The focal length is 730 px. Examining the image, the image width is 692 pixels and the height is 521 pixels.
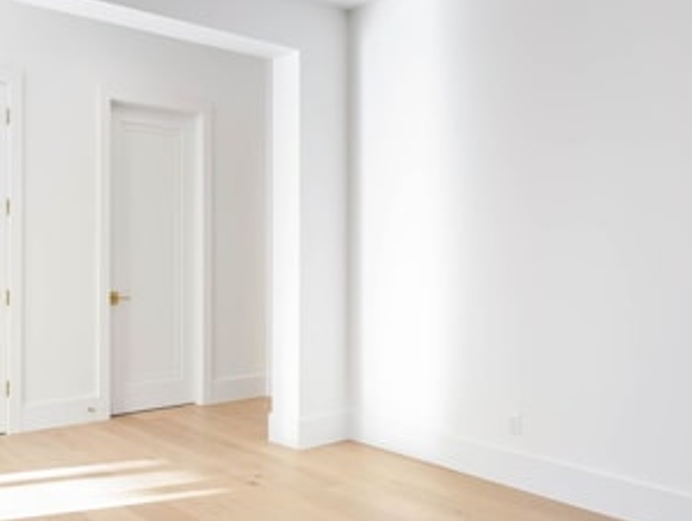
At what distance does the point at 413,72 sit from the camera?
4.40m

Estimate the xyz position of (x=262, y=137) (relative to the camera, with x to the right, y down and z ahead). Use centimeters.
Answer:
(-74, -107, 634)

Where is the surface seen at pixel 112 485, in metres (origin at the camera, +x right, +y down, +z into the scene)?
(-1.24, 1.18, 3.82)

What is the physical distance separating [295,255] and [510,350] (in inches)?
57.8

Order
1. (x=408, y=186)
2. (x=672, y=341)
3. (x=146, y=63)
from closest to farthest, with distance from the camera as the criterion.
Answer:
(x=672, y=341)
(x=408, y=186)
(x=146, y=63)

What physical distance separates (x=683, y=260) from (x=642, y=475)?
0.99 metres

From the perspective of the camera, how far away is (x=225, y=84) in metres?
6.04

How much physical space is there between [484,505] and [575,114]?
196 centimetres

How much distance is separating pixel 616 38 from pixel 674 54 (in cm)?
30

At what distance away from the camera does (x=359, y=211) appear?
15.7ft

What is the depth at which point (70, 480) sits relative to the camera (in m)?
3.89

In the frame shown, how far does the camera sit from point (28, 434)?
15.8ft

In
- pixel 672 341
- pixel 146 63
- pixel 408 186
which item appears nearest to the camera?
pixel 672 341

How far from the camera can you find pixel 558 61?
3685 mm

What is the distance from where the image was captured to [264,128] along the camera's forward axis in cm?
634

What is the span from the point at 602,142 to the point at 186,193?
11.2 feet

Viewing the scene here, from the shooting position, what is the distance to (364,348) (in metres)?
4.79

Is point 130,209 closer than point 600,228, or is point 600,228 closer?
point 600,228

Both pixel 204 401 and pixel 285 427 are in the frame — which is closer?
pixel 285 427

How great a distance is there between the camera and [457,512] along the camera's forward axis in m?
3.52

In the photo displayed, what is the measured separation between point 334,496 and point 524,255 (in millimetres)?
1568

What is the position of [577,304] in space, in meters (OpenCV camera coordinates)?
(1.12, 0.21, 3.63)

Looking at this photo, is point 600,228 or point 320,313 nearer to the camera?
point 600,228
